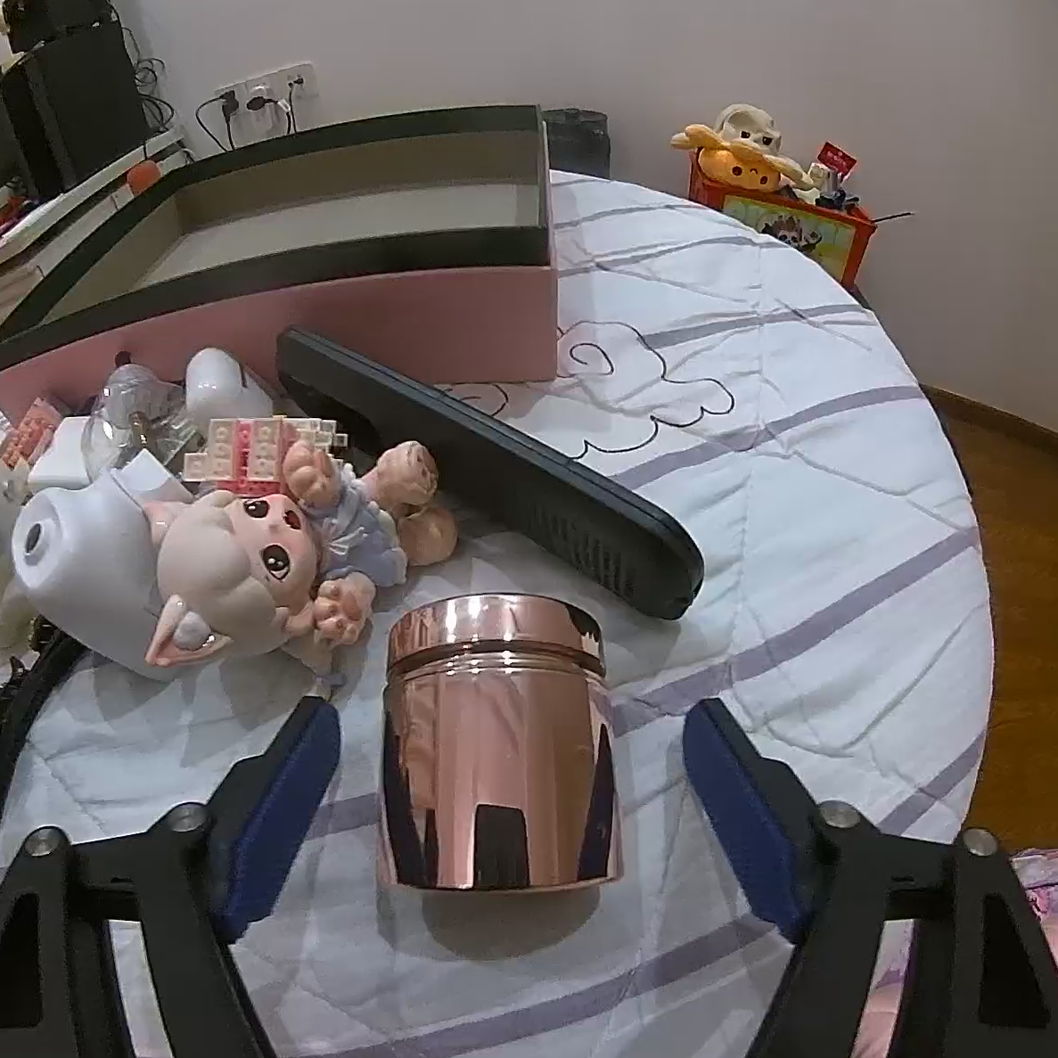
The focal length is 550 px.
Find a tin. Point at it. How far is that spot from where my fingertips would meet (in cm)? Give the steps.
Where the fingertips would meet: at (513, 716), depth ≈ 12.9 cm
Tin: at (503, 747), depth ≈ 8.7 cm
Ahead = object depth - fingertip depth = 8.7 - 12.9 = -4.2 cm
Right of the fingertips ≈ -0.2 cm
Down from the fingertips ≈ -0.7 cm
Distance = sqrt(ahead^2 + right^2 + down^2) = sqrt((-4.2)^2 + (-0.2)^2 + (-0.7)^2) = 4.3 cm
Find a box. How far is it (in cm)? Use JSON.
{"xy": [306, 309], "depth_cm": 16.3}
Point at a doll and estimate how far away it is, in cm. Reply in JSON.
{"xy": [251, 561], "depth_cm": 11.0}
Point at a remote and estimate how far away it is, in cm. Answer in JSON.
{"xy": [483, 461], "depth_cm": 12.7}
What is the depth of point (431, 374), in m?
0.188
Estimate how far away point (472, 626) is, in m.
0.097
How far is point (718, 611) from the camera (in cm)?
13.7
